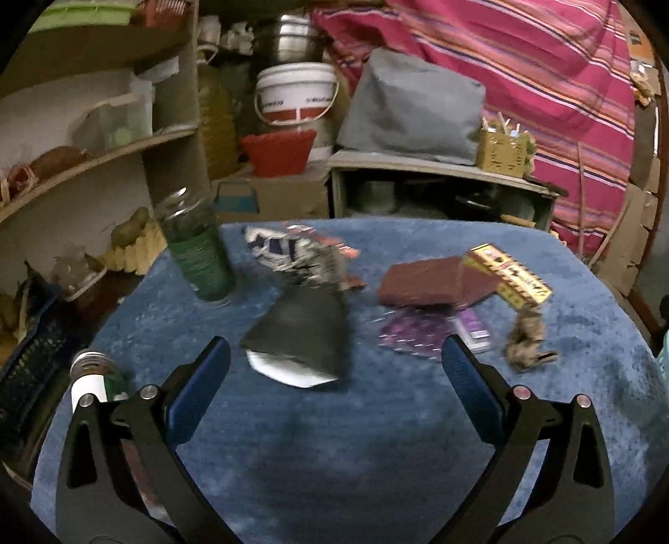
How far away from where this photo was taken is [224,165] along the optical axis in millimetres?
768

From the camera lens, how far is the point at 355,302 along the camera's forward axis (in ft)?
0.870

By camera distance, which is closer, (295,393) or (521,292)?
(295,393)

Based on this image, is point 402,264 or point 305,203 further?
point 305,203

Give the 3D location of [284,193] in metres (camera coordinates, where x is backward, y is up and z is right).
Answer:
(-0.646, 0.191, -0.131)

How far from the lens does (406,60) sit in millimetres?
609

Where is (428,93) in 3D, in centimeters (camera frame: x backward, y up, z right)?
(-61.2, 52.0, 28.4)

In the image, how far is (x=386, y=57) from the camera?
626 mm

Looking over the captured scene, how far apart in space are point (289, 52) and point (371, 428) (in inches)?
40.08

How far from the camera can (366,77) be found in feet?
2.246

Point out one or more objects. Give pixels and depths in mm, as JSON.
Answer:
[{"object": "purple wrapper", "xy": [418, 334], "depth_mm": 216}, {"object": "black wrapper", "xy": [299, 339], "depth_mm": 173}, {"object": "green bottle", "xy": [196, 250], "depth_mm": 211}, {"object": "crumpled foil wrapper", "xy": [301, 255], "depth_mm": 203}, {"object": "blue-covered table", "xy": [376, 439], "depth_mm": 147}, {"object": "yellow box", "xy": [507, 280], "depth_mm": 251}]

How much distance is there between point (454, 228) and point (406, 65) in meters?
0.621

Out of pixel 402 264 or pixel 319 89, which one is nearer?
pixel 402 264

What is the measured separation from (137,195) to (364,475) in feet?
2.984

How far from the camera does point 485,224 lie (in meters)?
0.396

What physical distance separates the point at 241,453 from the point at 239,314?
147mm

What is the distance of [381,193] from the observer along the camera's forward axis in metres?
0.817

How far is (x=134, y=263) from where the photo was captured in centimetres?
49.1
